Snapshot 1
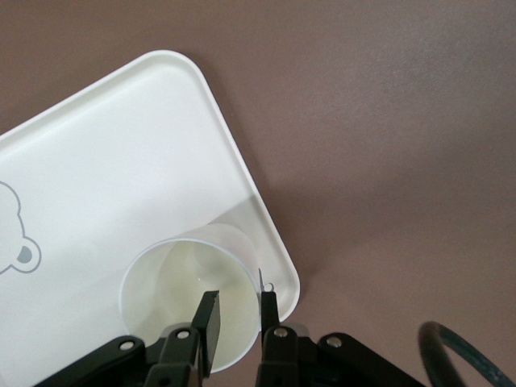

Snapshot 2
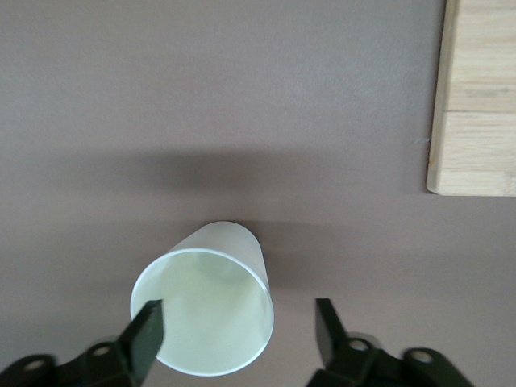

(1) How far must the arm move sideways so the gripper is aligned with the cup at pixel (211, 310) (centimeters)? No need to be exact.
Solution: 2 cm to the left
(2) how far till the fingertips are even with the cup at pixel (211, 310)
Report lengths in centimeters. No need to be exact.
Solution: 4 cm
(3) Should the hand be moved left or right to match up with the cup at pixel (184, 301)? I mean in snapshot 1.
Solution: left
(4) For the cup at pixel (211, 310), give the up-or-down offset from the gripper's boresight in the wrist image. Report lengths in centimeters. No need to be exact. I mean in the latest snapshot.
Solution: 2 cm down
